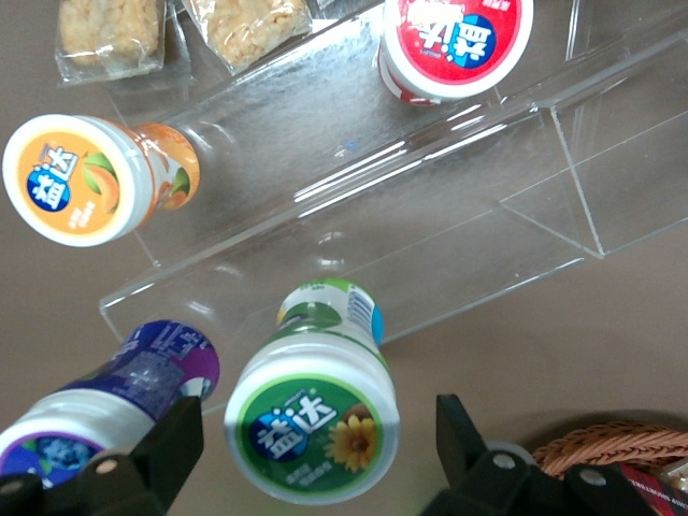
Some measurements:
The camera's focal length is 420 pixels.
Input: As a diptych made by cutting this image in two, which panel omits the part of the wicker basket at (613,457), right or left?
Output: left
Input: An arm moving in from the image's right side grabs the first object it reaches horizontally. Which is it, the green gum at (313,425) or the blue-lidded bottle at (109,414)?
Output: the green gum
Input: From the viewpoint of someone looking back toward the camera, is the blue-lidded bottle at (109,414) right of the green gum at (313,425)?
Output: yes
